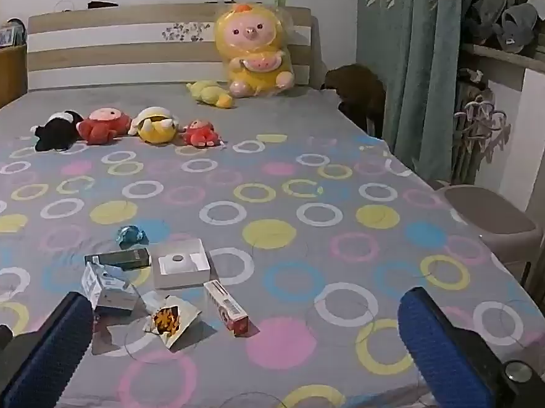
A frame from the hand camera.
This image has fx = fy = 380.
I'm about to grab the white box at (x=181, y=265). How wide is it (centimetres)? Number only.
10.1
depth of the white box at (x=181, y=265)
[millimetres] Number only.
633
